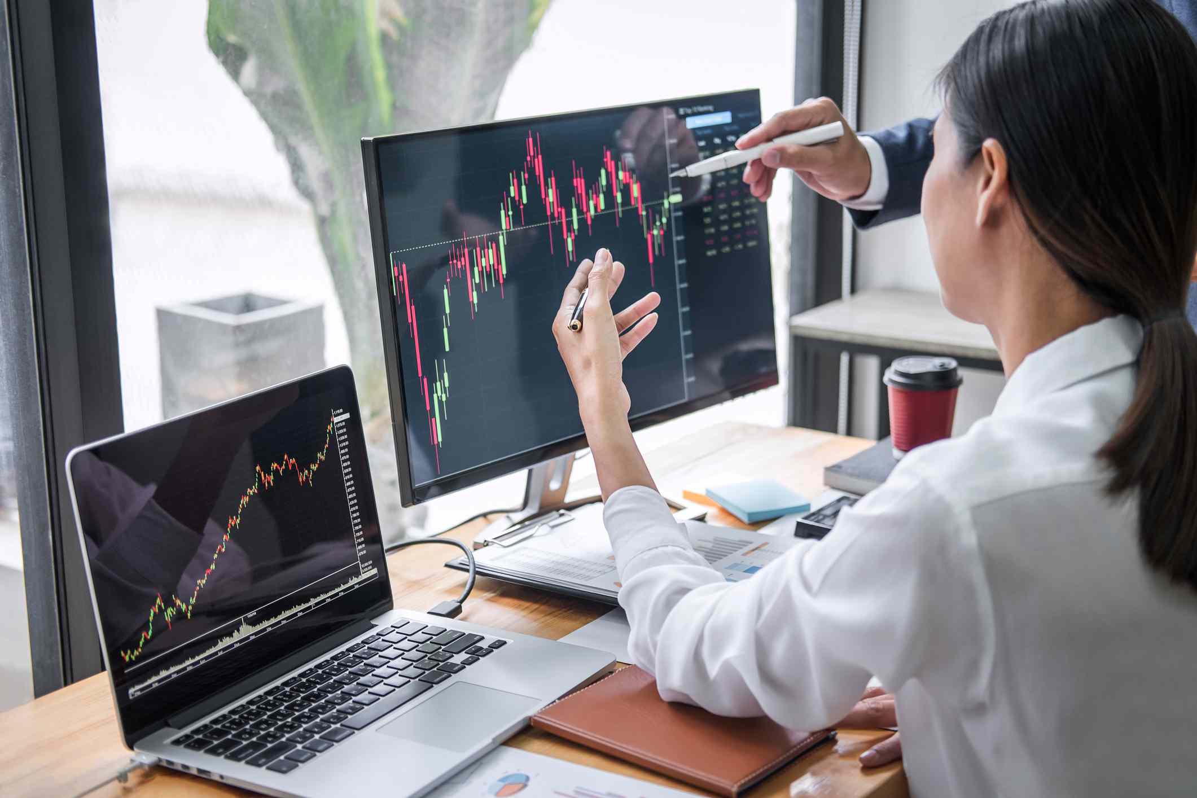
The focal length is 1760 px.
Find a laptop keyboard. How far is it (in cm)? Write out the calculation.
Position in the image: (338, 695)
Endpoints: (184, 748), (505, 640)
Apparent size = sqrt((505 - 184)**2 + (748 - 640)**2) = 339 px
True size ~ 27.7 cm
Distance = focal length * true size / apparent size = 1760 * 27.7 / 339 = 143.8 cm
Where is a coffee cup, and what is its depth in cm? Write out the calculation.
Position in the image: (921, 400)
Endpoints: (899, 458), (932, 356)
Apparent size = sqrt((932 - 899)**2 + (458 - 356)**2) = 107 px
True size ~ 11.6 cm
Distance = focal length * true size / apparent size = 1760 * 11.6 / 107 = 190.8 cm
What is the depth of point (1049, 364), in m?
1.296
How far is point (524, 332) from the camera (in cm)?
167.1
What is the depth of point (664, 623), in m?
1.387
